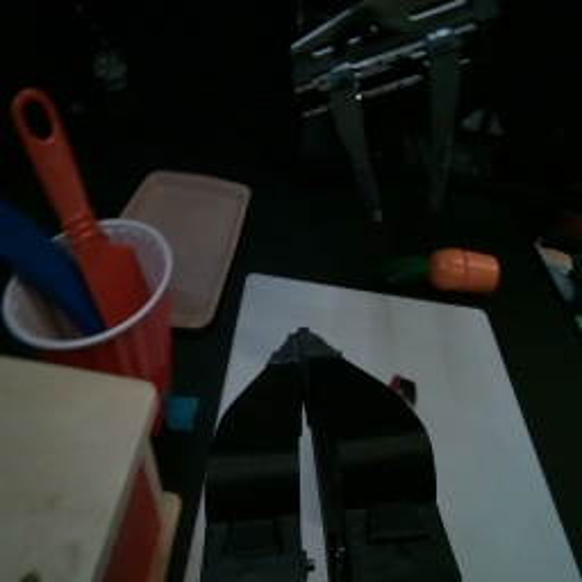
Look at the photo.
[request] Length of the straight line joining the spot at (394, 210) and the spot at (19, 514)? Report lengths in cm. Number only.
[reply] 48.9
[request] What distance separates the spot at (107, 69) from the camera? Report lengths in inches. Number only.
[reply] 28.1
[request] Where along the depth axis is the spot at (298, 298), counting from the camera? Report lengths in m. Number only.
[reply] 0.396
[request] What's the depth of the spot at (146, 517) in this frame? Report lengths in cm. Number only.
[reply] 19.8
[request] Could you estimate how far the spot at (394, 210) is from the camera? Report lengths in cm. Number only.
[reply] 52.4
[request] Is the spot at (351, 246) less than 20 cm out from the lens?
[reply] No.
